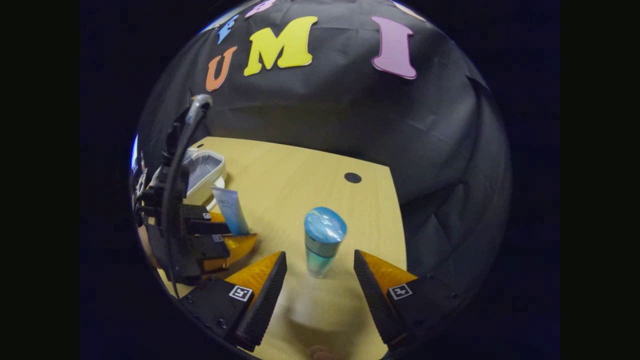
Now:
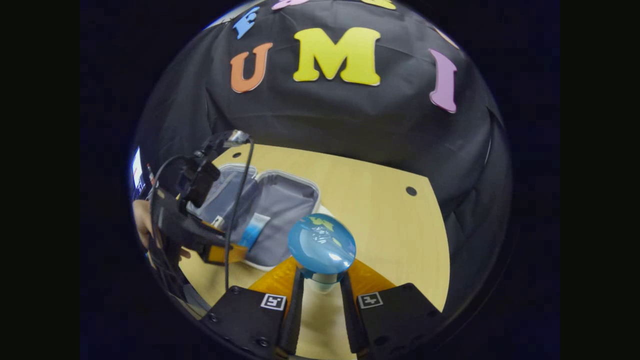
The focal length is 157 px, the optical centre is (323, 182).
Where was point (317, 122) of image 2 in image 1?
[259, 110]
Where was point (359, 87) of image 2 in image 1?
[293, 70]
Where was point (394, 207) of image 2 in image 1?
[315, 192]
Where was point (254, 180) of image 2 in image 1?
[190, 158]
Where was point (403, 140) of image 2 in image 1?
[345, 119]
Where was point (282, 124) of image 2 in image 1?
[233, 115]
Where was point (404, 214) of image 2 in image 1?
[325, 202]
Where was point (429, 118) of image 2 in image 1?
[379, 90]
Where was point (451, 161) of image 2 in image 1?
[417, 144]
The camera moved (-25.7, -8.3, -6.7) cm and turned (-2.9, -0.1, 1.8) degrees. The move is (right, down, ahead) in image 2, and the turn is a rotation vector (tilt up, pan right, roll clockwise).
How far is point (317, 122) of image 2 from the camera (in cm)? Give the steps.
Same point in image 1: (259, 110)
Lens distortion: too large to triangulate
Depth by eye ≈ 61.1 cm
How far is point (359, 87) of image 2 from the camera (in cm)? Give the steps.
Same point in image 1: (293, 70)
Lens distortion: too large to triangulate
Depth by eye ≈ 47.0 cm
